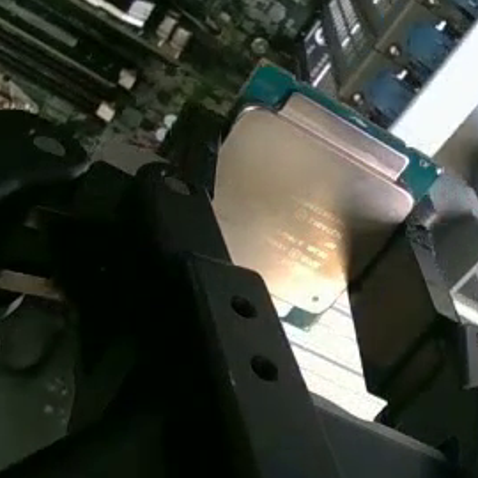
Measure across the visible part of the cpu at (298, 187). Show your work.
True size ≈ 4.2 cm
Endpoints: (229, 127), (375, 255)
Apparent size = √((375 - 229)² + (255 - 127)²) = 194 px
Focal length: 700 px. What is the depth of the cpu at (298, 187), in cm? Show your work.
Distance = focal length × true size / apparent size = 700 × 4.2 / 194 = 15.2 cm
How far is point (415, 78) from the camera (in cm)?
22.9
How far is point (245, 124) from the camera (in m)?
0.14
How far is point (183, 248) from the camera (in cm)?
9.8
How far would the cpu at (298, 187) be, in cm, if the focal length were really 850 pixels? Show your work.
Distance = focal length × true size / apparent size = 850 × 4.2 / 194 = 18.4 cm
